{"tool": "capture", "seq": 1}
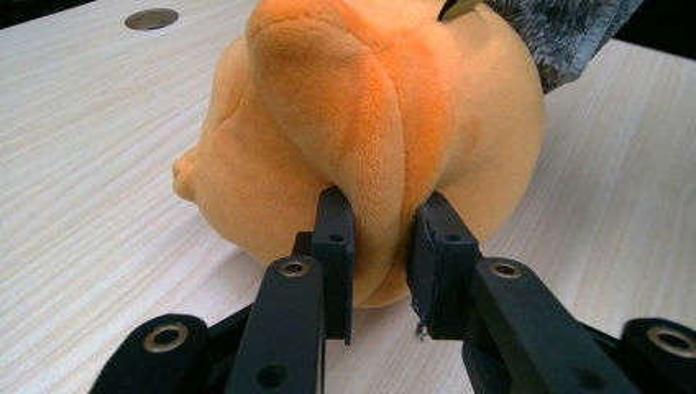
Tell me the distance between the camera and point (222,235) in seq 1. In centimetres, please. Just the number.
13.4
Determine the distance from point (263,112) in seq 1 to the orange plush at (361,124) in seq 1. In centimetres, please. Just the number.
2.8
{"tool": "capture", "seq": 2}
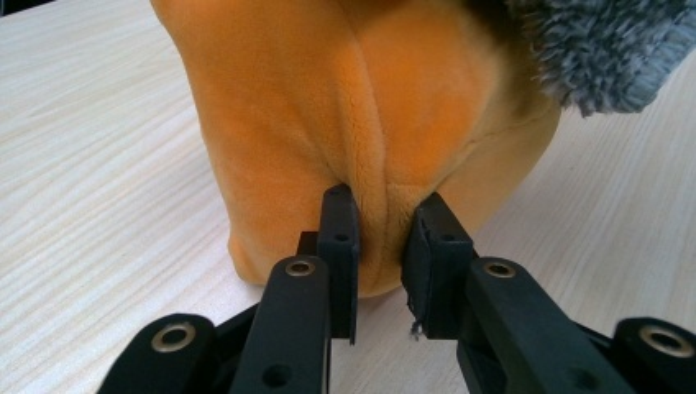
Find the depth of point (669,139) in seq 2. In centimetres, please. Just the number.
20.1
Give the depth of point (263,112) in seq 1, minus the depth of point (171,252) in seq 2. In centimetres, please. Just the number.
-6.2
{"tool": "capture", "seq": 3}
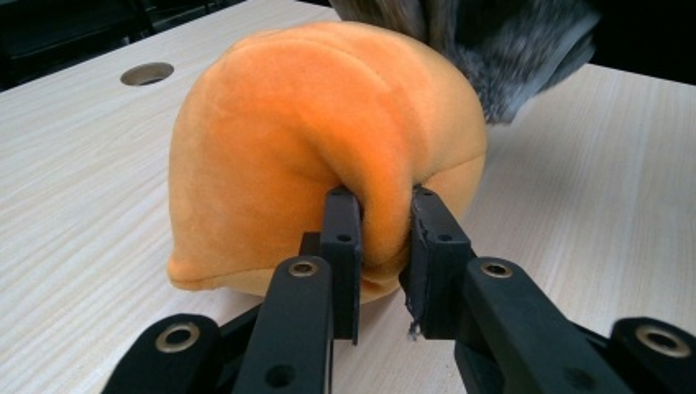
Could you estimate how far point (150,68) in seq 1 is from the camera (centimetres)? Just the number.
28.6
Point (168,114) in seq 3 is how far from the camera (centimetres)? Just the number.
29.2
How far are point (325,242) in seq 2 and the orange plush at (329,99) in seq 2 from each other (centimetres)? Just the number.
3.5
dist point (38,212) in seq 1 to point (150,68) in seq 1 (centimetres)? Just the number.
14.9
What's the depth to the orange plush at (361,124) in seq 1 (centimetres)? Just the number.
8.4
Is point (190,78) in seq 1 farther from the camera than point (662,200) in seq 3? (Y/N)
Y
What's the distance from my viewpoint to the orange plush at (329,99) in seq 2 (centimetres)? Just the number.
8.5
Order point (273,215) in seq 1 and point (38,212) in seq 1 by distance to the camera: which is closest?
point (273,215) in seq 1
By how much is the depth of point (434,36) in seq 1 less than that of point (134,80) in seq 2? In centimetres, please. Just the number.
14.8
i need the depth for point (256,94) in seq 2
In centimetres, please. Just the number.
9.0
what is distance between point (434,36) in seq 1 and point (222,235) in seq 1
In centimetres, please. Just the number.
9.8
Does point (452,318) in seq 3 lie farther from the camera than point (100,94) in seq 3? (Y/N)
N
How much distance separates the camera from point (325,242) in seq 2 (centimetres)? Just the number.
7.4
